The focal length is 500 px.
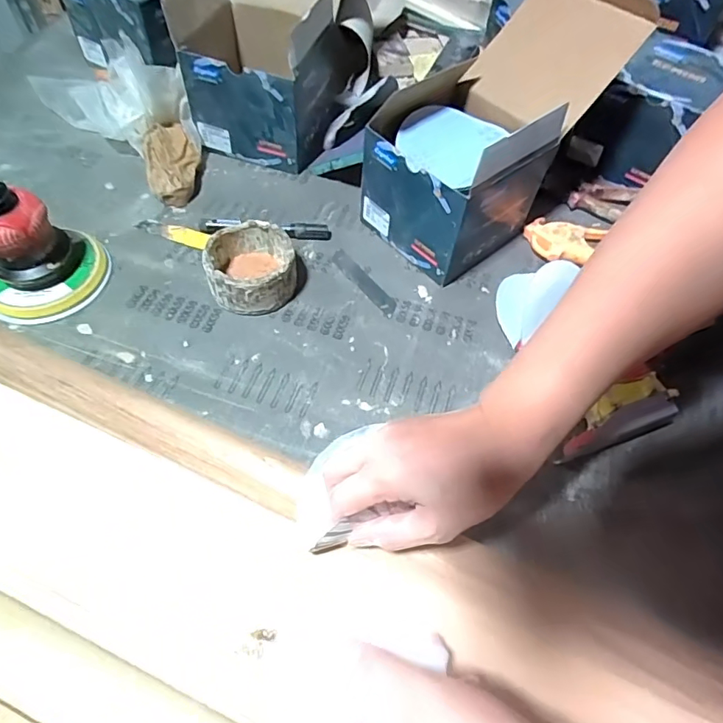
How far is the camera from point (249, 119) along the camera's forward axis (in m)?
0.561

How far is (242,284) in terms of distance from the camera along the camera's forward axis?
44.2 centimetres

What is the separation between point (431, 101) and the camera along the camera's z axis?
49.3cm

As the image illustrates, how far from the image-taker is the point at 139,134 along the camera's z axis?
23.33 inches

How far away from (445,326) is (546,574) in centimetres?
23.5

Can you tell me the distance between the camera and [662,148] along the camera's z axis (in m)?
0.579

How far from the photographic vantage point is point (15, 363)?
0.389 metres

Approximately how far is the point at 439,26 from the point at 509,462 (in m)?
0.771

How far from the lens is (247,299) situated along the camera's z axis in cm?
45.6

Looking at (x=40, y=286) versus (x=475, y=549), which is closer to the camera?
(x=475, y=549)

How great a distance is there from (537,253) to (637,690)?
399 mm

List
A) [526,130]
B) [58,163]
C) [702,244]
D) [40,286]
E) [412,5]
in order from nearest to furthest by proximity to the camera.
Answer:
[702,244]
[526,130]
[40,286]
[58,163]
[412,5]

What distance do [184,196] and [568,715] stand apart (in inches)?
22.27

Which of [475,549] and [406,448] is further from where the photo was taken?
[475,549]

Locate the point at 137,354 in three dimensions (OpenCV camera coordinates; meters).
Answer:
(-0.201, -0.006, 0.452)

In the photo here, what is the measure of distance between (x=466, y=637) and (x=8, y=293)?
48.5 cm

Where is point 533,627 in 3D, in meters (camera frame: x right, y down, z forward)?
(0.108, 0.168, 0.317)

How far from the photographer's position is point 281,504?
341 mm

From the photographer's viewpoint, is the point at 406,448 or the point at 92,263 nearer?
the point at 406,448

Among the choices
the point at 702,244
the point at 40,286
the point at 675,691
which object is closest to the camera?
the point at 702,244

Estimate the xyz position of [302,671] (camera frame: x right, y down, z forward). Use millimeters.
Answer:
(-35, 185, 301)

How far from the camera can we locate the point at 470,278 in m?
0.520

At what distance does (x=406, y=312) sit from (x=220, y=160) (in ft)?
1.035
